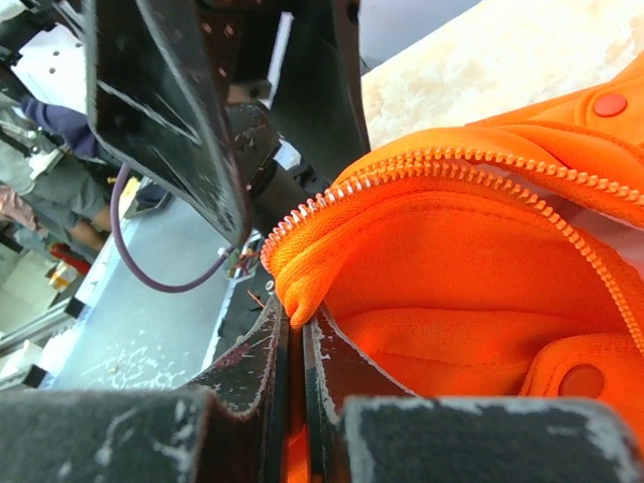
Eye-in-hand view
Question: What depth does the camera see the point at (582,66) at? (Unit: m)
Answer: Along the camera's viewing axis, the point at (582,66) is 0.353 meters out.

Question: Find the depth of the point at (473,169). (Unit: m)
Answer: The depth at the point at (473,169) is 0.120 meters.

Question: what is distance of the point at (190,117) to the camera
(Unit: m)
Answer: The range from the camera to the point at (190,117) is 0.151 meters.

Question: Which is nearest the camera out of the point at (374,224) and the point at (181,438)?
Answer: Comparing the point at (374,224) with the point at (181,438), the nearer to the camera is the point at (181,438).

